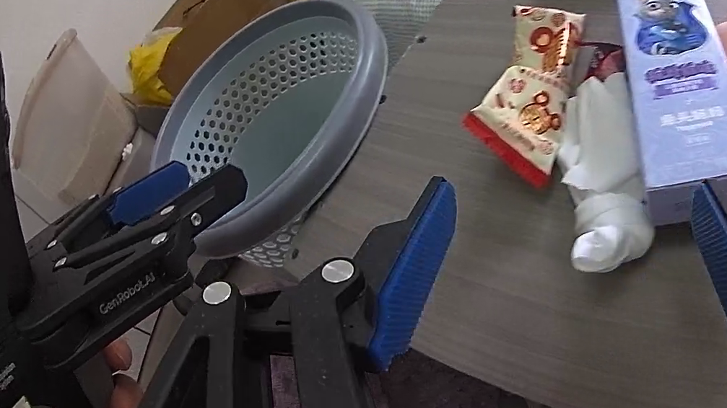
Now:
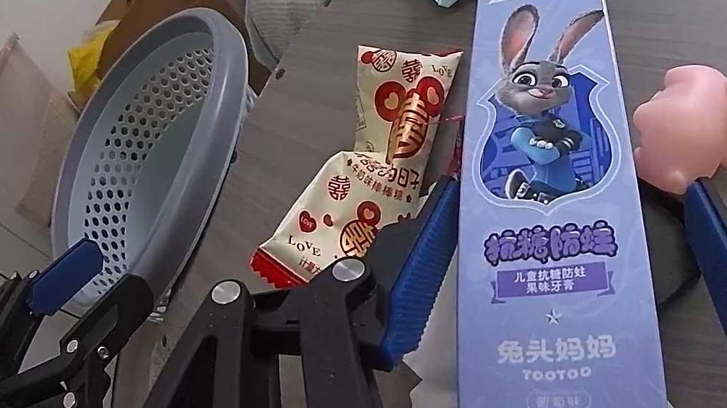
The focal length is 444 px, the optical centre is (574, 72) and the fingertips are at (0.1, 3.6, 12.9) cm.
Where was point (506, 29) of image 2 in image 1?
out of view
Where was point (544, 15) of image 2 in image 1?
out of view
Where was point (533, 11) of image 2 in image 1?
out of view
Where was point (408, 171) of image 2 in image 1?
[564, 75]
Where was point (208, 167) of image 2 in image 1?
[361, 105]
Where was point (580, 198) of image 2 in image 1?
[694, 52]
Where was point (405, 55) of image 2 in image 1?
[552, 10]
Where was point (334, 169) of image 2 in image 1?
[511, 75]
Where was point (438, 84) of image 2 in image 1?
[576, 29]
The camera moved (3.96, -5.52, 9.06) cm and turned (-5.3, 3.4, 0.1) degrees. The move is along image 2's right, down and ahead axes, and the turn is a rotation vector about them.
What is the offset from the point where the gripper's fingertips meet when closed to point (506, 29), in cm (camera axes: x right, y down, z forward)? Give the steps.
Match in image 1: out of view, so can't triangulate
Depth by eye: about 13.7 cm
Right of the camera = (x - centre x) * depth / focal length = (506 - 574) * 13.7 / 444 = -2.1 cm
Down from the camera = (y - centre y) * depth / focal length = (29 - 72) * 13.7 / 444 = -1.3 cm
Offset = (right, down, depth) - fingertips = (-2.1, -1.3, 13.7) - (0.1, 3.6, 12.9) = (-2.2, -4.9, 0.8) cm
Would the fingertips close on that exact spot? no
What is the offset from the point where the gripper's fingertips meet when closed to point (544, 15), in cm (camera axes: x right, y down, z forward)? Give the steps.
Match in image 1: out of view, so can't triangulate
Depth by eye: about 13.7 cm
Right of the camera = (x - centre x) * depth / focal length = (544 - 574) * 13.7 / 444 = -0.9 cm
Down from the camera = (y - centre y) * depth / focal length = (15 - 72) * 13.7 / 444 = -1.8 cm
Offset = (right, down, depth) - fingertips = (-0.9, -1.8, 13.7) - (0.1, 3.6, 12.9) = (-1.0, -5.4, 0.8) cm
Would the fingertips close on that exact spot? no
